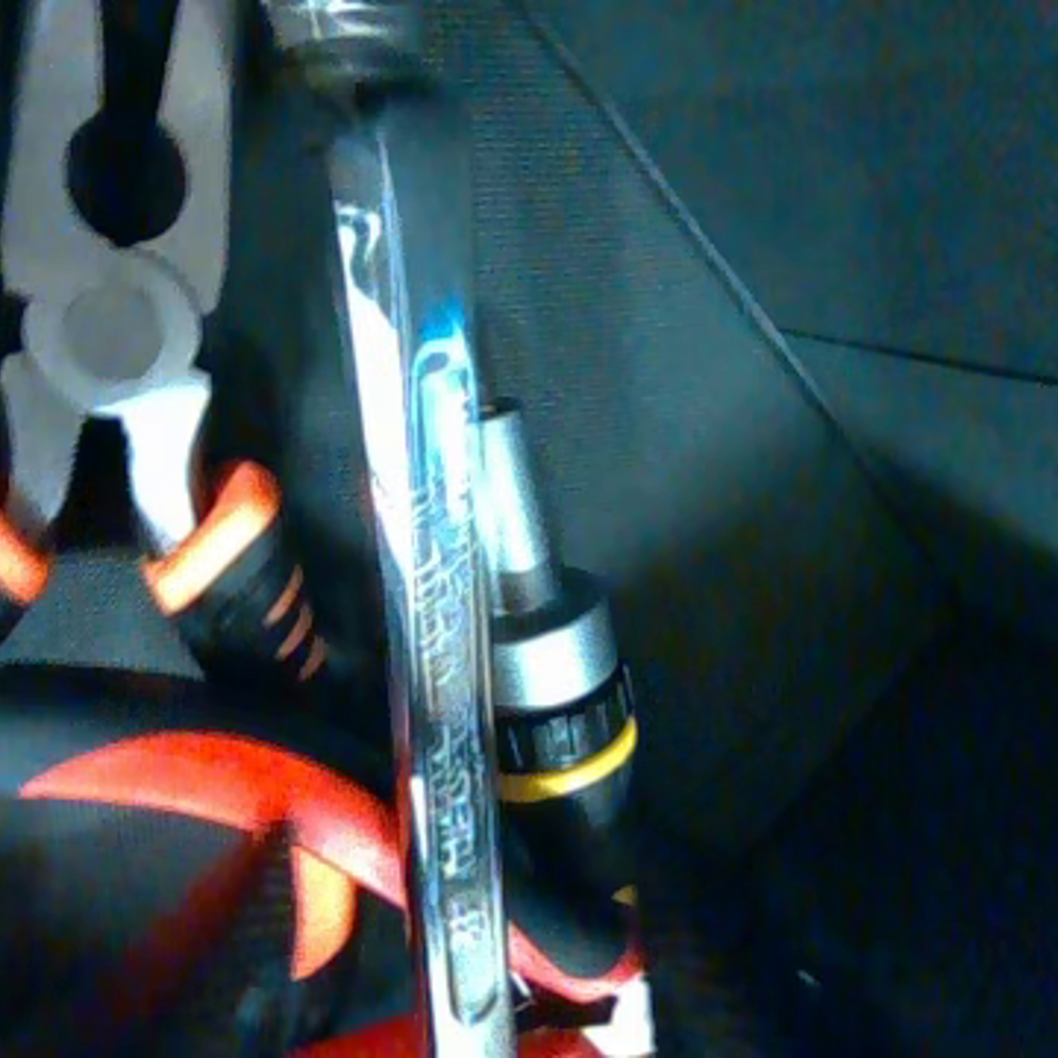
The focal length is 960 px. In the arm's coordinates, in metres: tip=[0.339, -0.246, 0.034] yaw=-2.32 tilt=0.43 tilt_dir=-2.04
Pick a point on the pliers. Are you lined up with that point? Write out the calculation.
Pliers: at (119, 324)
Where the gripper would land: (454, 856)
Error right in the image ≈ -0.025 m
Error up in the image ≈ 0.050 m
Image right, in the arm's axes = (cos(yaw), sin(yaw)) = (cos(-2.32), sin(-2.32)) = (-0.681, -0.732)
Image up, in the arm's axes = (-sin(yaw), cos(yaw)) = (0.732, -0.681)
Move = error right × image right + error up × image up = -0.025 × (-0.681, -0.732) + 0.050 × (0.732, -0.681) = (0.054, -0.016) m
Target = tip + move = (0.339, -0.246) + (0.054, -0.016) = (0.393, -0.262) m
Length of the move = √(0.054² + (-0.016)²) = 0.056 m
Lined up (within 0.02 m)? 0.056 ≥ 0.02, so no
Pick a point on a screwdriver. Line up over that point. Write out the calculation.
Screwdriver: at (542, 636)
Where the gripper would land: (454, 856)
Error right in the image ≈ 0.020 m
Error up in the image ≈ 0.013 m
Image right, in the arm's axes = (cos(yaw), sin(yaw)) = (cos(-2.32), sin(-2.32)) = (-0.681, -0.732)
Image up, in the arm's axes = (-sin(yaw), cos(yaw)) = (0.732, -0.681)
Move = error right × image right + error up × image up = 0.020 × (-0.681, -0.732) + 0.013 × (0.732, -0.681) = (-0.004, -0.023) m
Target = tip + move = (0.339, -0.246) + (-0.004, -0.023) = (0.335, -0.269) m
Length of the move = √((-0.004)² + (-0.023)²) = 0.023 m
Already lined up (within 0.02 m)? 0.023 ≥ 0.02, so no
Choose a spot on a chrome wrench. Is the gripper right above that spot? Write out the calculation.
Chrome wrench: at (424, 589)
Where the gripper would land: (454, 856)
Error right in the image ≈ -0.002 m
Error up in the image ≈ 0.029 m
Image right, in the arm's axes = (cos(yaw), sin(yaw)) = (cos(-2.32), sin(-2.32)) = (-0.681, -0.732)
Image up, in the arm's axes = (-sin(yaw), cos(yaw)) = (0.732, -0.681)
Move = error right × image right + error up × image up = -0.002 × (-0.681, -0.732) + 0.029 × (0.732, -0.681) = (0.023, -0.018) m
Target = tip + move = (0.339, -0.246) + (0.023, -0.018) = (0.362, -0.264) m
Length of the move = √(0.023² + (-0.018)²) = 0.029 m
Lined up (within 0.02 m)? 0.029 ≥ 0.02, so no
